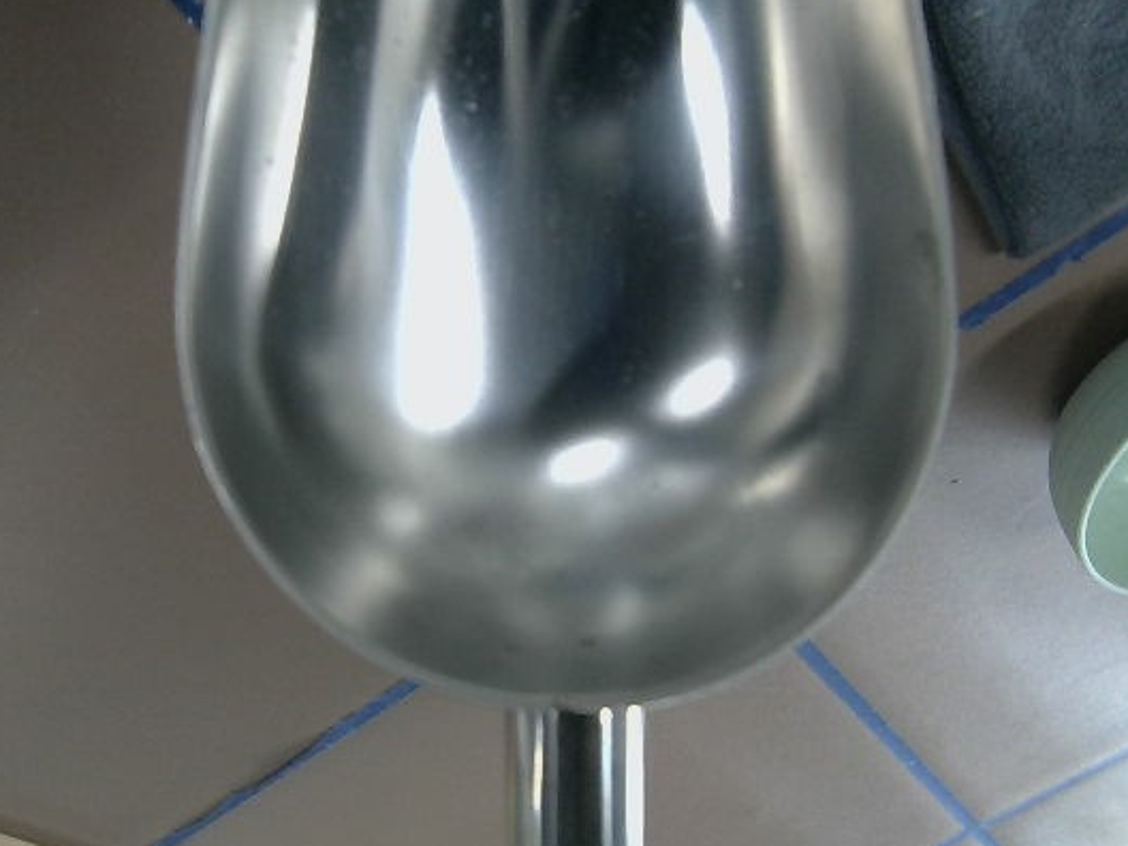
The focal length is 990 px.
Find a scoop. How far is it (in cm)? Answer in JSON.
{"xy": [565, 276], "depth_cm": 13.0}
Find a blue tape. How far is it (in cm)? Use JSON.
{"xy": [394, 693], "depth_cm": 45.6}
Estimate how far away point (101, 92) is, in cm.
27.4
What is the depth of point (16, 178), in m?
0.28
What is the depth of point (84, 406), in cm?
33.5
